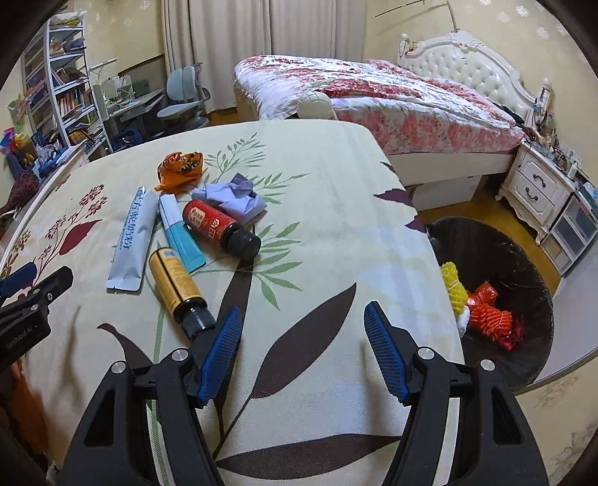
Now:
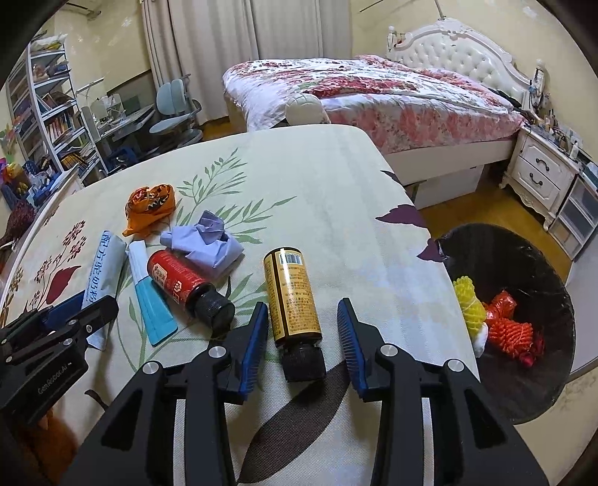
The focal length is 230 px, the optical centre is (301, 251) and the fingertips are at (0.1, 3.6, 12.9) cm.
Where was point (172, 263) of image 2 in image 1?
[208, 208]
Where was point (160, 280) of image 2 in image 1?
[196, 220]
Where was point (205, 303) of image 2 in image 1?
[237, 237]
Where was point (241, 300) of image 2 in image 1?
[264, 242]
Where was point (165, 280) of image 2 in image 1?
[202, 219]
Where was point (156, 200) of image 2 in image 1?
[188, 163]
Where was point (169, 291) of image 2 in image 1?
[204, 229]
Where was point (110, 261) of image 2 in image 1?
[145, 210]
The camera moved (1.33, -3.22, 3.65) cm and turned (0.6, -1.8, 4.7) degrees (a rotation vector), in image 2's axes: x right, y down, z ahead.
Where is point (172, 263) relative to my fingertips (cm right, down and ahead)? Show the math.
In image 1: (208, 208)
Lens distortion: too large to triangulate
Estimated depth ≈ 12.6 cm
Right of the camera ≈ -8.0 cm
Down from the camera ≈ 0.7 cm
From the fingertips = (right, down, depth) − fingertips = (-8.0, 0.7, 12.6) − (0.1, 3.6, 12.9) = (-8.1, -2.9, -0.3) cm
Between the fingers? no
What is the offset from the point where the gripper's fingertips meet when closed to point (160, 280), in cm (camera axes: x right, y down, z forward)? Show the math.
In image 1: (196, 220)
Lens distortion: too large to triangulate
Estimated depth ≈ 12.3 cm
Right of the camera ≈ -8.8 cm
Down from the camera ≈ 1.8 cm
From the fingertips = (right, down, depth) − fingertips = (-8.8, 1.8, 12.3) − (0.1, 3.6, 12.9) = (-8.9, -1.8, -0.6) cm
Between the fingers? no
